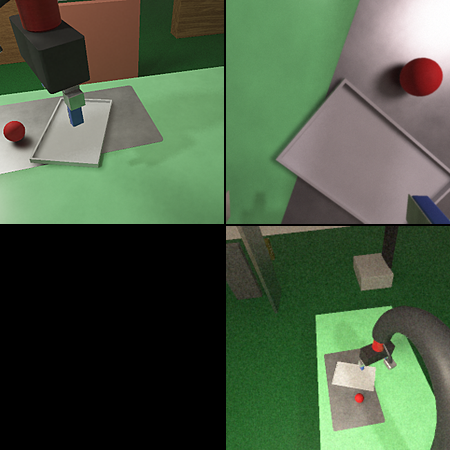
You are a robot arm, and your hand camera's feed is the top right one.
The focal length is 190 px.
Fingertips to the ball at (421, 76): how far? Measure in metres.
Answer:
Around 0.157 m to the ball at (421, 76).
